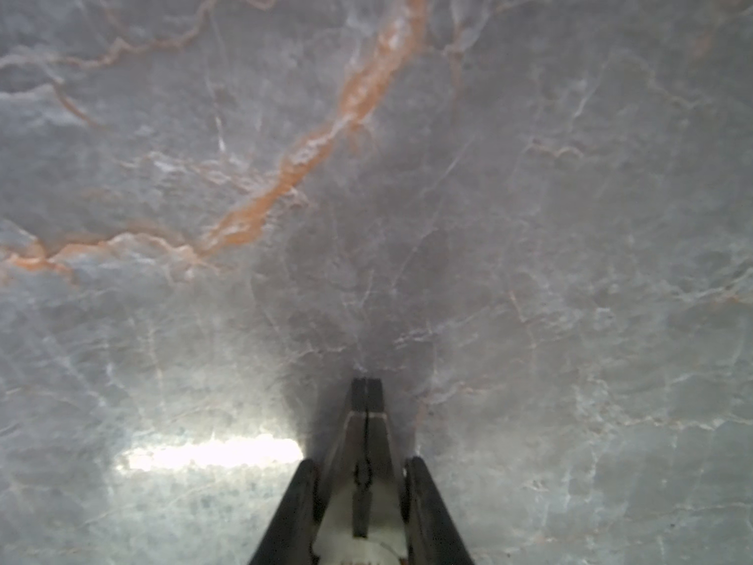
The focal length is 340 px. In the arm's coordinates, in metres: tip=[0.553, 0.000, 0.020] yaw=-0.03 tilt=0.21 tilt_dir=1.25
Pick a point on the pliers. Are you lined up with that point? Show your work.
Pliers: at (361, 536)
Where the gripper would land: (357, 481)
Error right in the image ≈ 0.000 m
Error up in the image ≈ 0.000 m
Image right, in the arm's axes = (cos(yaw), sin(yaw)) = (cos(-0.03), sin(-0.03)) = (1.000, -0.030)
Image up, in the arm's axes = (-sin(yaw), cos(yaw)) = (0.030, 1.000)
Move = error right × image right + error up × image up = 0.000 × (1.000, -0.030) + 0.000 × (0.030, 1.000) = (0.000, 0.000) m
New position = tip + move = (0.553, 0.000) + (0.000, 0.000) = (0.553, 0.000) m
Distance to move = √(0.000² + 0.000²) = 0.000 m
Lined up (within 0.02 m)? 0.000 < 0.02, so yes
